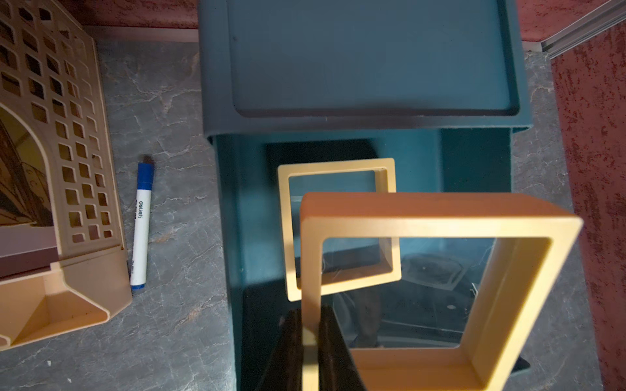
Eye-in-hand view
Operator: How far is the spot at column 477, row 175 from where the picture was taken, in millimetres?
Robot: 165 millimetres
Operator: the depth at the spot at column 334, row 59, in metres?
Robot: 0.108 metres
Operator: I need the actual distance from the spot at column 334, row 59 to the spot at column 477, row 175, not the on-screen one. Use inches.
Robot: 5.4 inches
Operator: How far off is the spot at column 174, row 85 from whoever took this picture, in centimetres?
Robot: 30.2 centimetres
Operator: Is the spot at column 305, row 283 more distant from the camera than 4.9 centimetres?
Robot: yes
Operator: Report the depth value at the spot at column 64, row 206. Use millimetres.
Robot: 200 millimetres
